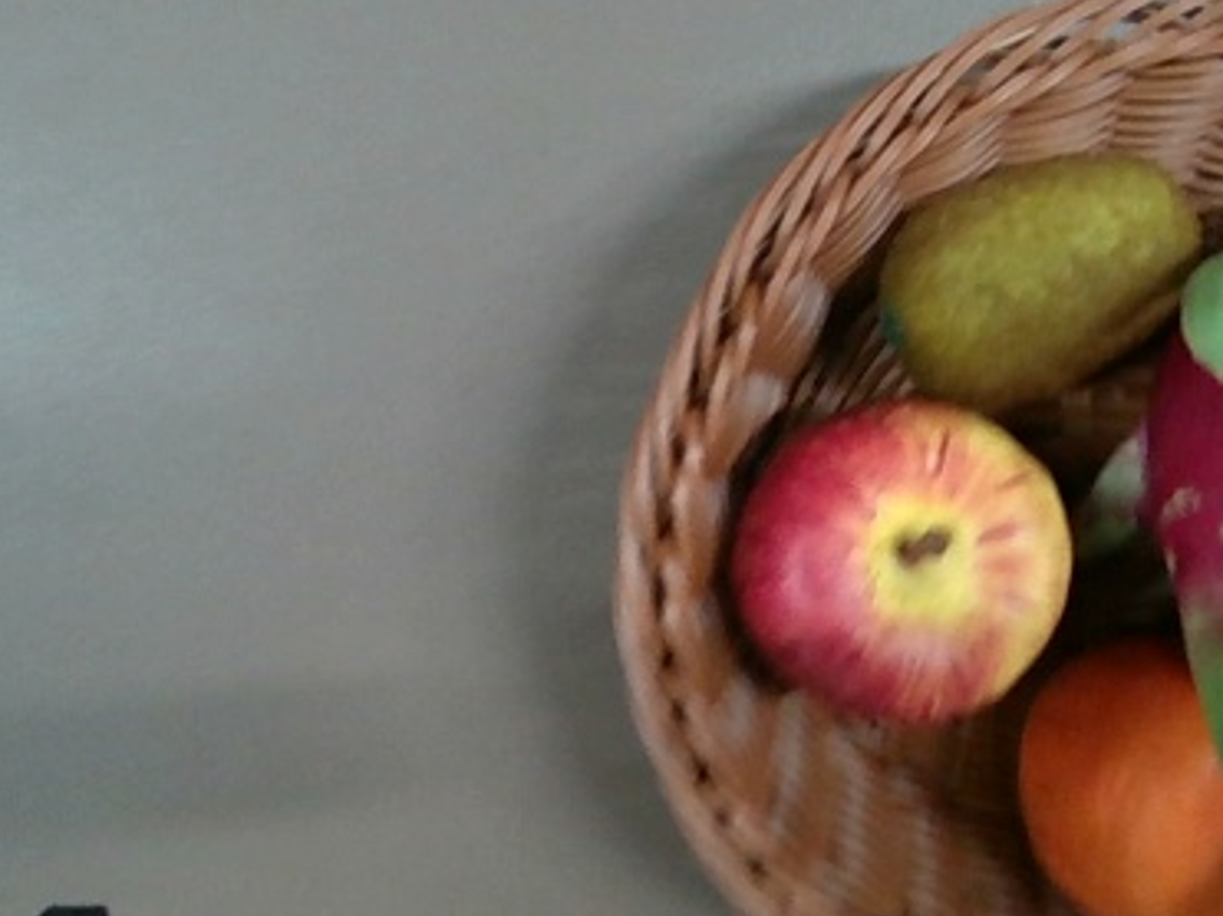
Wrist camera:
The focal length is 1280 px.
Could you estimate how far the pear is from the camera? A rough figure will do. About 10 inches.
What's the actual width across the pear? A rough figure will do. About 3 inches.
